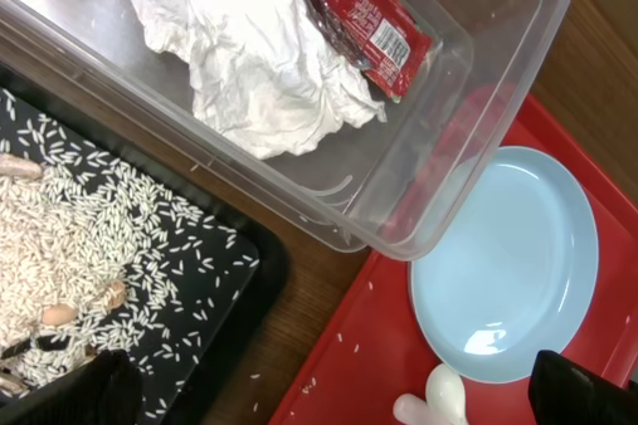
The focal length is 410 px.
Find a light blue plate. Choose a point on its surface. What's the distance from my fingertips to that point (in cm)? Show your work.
Where the fingertips would meet: at (331, 372), depth ≈ 9.5 cm
Light blue plate: at (503, 278), depth ≈ 33.8 cm
Forward = object depth - fingertip depth = 33.8 - 9.5 = 24.3 cm
Right of the fingertips ≈ 14.1 cm
Down from the fingertips ≈ 0.8 cm
Distance = √(forward² + right² + down²) = √(24.3² + 14.1² + 0.8²) = 28.1 cm
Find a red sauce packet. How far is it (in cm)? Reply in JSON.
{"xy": [378, 23], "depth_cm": 26.4}
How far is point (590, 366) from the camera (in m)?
0.385
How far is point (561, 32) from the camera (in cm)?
34.9
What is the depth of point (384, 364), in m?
0.305
